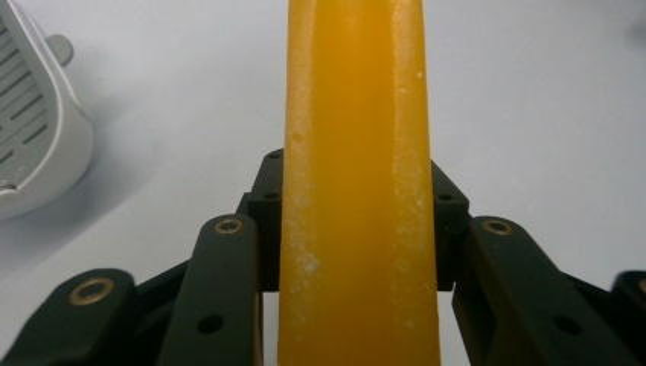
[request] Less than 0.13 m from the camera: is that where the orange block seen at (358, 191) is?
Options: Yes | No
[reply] Yes
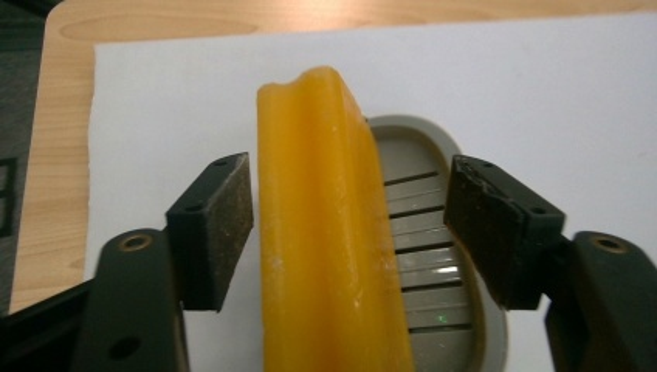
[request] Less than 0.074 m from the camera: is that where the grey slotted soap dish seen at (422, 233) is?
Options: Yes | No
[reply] No
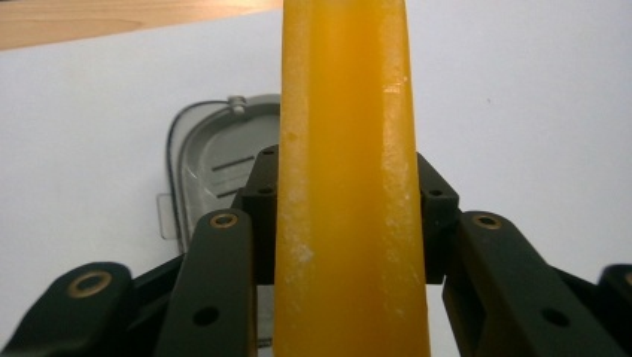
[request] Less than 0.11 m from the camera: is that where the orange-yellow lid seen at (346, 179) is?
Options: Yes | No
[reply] Yes
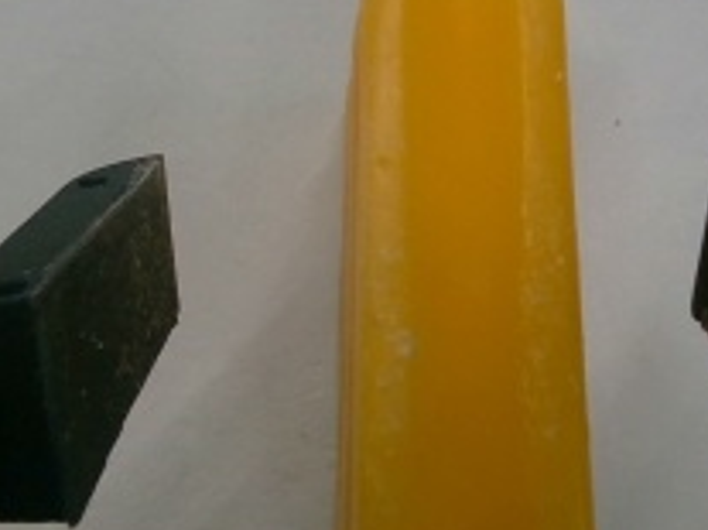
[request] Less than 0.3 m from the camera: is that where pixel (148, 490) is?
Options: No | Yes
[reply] Yes
